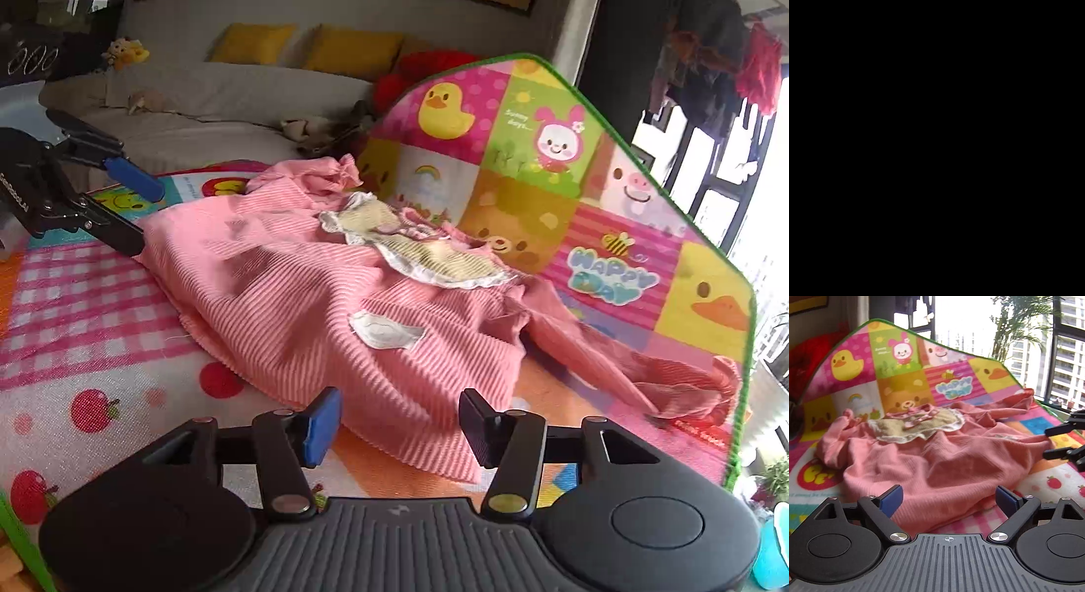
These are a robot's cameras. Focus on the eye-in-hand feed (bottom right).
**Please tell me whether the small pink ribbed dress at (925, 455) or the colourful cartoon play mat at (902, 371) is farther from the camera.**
The farther one is the colourful cartoon play mat.

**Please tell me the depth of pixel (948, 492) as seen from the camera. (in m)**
I'd say 0.191 m.

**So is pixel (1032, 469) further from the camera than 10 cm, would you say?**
yes

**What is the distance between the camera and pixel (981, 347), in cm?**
Pixel (981, 347) sits about 219.2 cm away.

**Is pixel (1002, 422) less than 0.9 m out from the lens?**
yes

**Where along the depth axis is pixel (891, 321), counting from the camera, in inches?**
Maybe 39.9 in.

